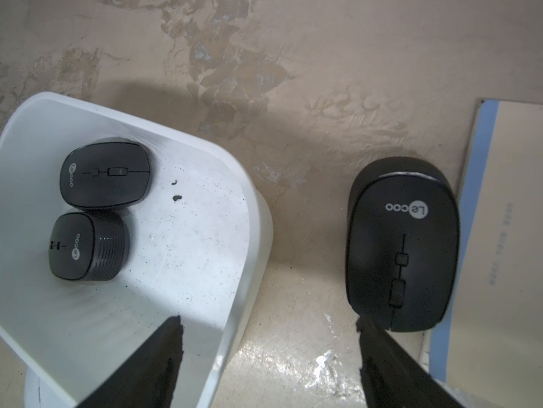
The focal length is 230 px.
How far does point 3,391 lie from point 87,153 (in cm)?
27.0

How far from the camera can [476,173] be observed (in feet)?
0.470

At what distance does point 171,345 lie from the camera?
0.086 m

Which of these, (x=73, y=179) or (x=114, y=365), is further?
(x=73, y=179)

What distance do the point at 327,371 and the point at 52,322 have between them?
0.213 metres

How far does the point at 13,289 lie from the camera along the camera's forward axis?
0.193m

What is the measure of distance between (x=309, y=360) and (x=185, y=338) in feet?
0.340

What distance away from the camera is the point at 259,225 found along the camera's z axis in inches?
4.57

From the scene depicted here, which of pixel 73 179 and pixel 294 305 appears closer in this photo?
pixel 294 305

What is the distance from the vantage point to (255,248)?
11.6 centimetres

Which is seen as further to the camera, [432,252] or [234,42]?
[234,42]

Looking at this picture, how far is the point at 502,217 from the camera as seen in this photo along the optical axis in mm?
137

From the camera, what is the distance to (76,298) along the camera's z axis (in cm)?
21.2

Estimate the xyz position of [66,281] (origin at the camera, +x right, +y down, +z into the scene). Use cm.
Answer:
(-20.3, 7.2, 22.5)

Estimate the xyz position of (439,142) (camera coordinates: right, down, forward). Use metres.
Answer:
(0.113, -0.038, 0.154)

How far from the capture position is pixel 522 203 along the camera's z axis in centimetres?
13.5

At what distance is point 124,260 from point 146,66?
19.0 cm

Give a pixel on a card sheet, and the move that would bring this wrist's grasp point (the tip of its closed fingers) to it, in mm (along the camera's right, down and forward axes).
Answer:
(529, 229), offset (148, -36, 37)
